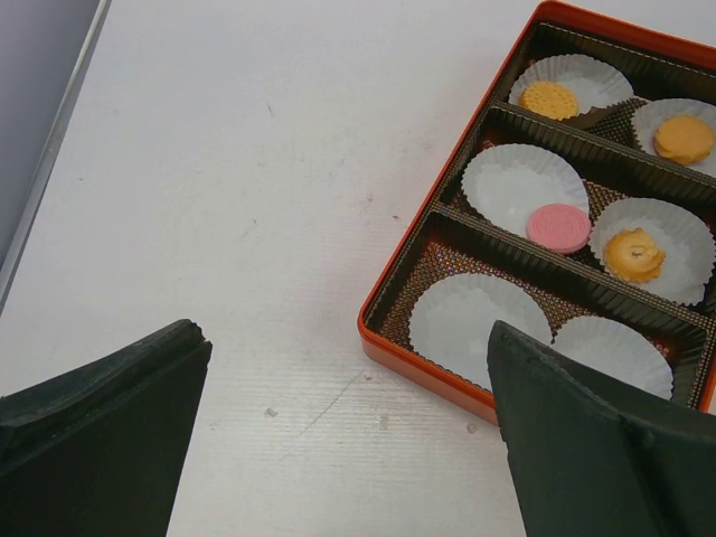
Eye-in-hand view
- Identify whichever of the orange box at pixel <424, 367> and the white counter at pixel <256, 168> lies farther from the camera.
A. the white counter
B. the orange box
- A
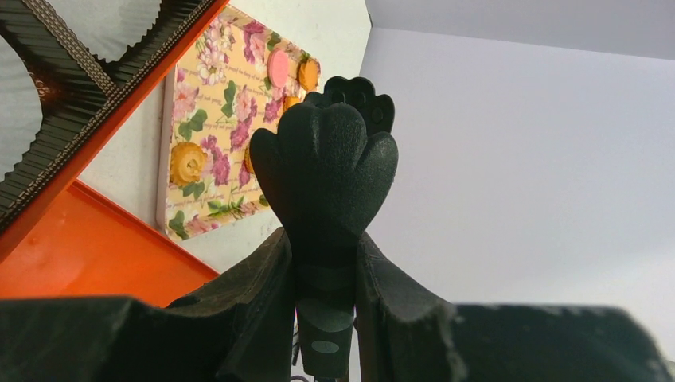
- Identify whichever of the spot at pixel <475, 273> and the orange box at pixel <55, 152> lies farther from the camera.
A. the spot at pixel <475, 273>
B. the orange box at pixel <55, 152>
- A
